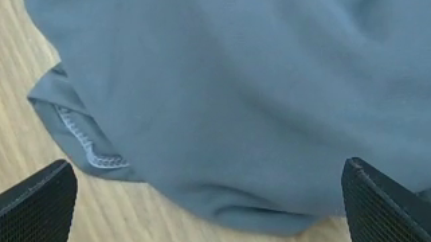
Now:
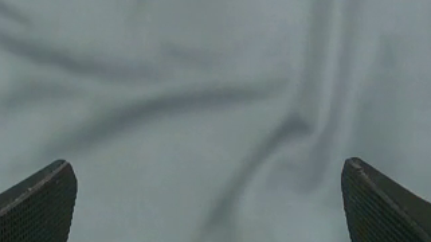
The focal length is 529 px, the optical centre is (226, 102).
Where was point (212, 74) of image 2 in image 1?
hidden
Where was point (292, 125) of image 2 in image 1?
out of view
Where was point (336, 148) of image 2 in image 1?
out of view
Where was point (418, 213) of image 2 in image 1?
on the gripper
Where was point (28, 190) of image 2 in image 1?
on the gripper
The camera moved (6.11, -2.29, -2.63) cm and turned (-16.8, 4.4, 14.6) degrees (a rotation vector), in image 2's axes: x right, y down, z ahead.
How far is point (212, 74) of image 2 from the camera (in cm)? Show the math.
Match in image 1: hidden, so can't triangulate
Estimated depth ≈ 28.6 cm
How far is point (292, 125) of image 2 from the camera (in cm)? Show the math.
Match in image 1: out of view, so can't triangulate
Estimated depth ≈ 28.7 cm
